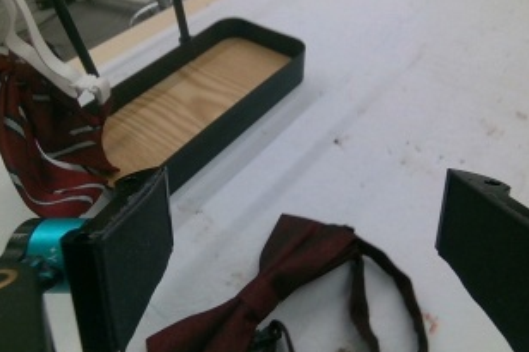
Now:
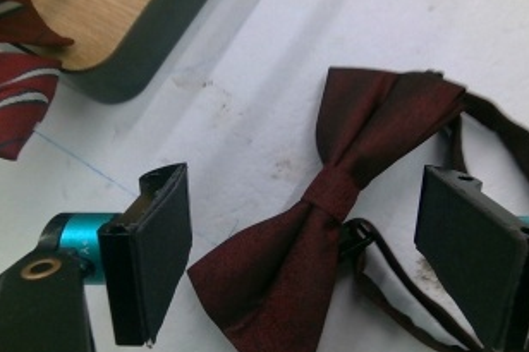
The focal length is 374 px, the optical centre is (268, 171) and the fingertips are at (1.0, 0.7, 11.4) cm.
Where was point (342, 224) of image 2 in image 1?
[263, 323]
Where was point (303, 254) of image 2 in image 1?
[224, 332]
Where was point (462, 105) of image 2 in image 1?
[357, 250]
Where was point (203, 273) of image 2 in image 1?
[156, 341]
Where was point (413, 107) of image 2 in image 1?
[322, 245]
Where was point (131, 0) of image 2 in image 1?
[163, 150]
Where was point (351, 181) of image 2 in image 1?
[270, 288]
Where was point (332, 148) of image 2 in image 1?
[265, 265]
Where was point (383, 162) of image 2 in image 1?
[298, 280]
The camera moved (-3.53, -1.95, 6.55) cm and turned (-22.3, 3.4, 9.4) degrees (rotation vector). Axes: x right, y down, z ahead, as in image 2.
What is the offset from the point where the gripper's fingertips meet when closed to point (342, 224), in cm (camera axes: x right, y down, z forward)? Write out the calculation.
In image 1: (263, 323)
Lens distortion: small
Corrected for the turn = (263, 323) rotated by (22.3, -3.4, -9.4) degrees = (253, 171)
Disparity in x = 253 - 342 = -89 px
Pixels from centre = 253 - 268 = -15 px
Depth = (focal length × move right - pixels from centre × move ahead) / disparity = (374 × (-3.53) - (-15) × 6.55) / (-89) = (-1320.22 - (-98.25)) / (-89) = -1221.97 / (-89) = 13.7 cm
Right of the camera = (x - centre x) × depth / focal length = (342 - 268) × 13.7 / 374 = 2.7 cm
Down from the camera = (y - centre y) × depth / focal length = (224 - 171) × 13.7 / 374 = 1.9 cm
Offset = (right, down, depth) - fingertips = (2.7, 1.9, 13.7) - (1.0, 0.7, 11.4) = (1.7, 1.2, 2.3) cm
Between the fingers? no
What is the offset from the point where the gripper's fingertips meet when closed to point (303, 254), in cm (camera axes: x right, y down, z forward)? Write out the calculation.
In image 1: (224, 332)
Lens distortion: small
Corrected for the turn = (224, 332) rotated by (22.3, -3.4, -9.4) degrees = (219, 185)
Disparity in x = 219 - 303 = -84 px
Pixels from centre = 219 - 268 = -49 px
Depth = (focal length × move right - pixels from centre × move ahead) / disparity = (374 × (-3.53) - (-49) × 6.55) / (-84) = (-1320.22 - (-320.95)) / (-84) = -999.27 / (-84) = 11.9 cm
Right of the camera = (x - centre x) × depth / focal length = (303 - 268) × 11.9 / 374 = 1.1 cm
Down from the camera = (y - centre y) × depth / focal length = (254 - 171) × 11.9 / 374 = 2.6 cm
Offset = (right, down, depth) - fingertips = (1.1, 2.6, 11.9) - (1.0, 0.7, 11.4) = (0.1, 1.9, 0.5) cm
Between the fingers? no
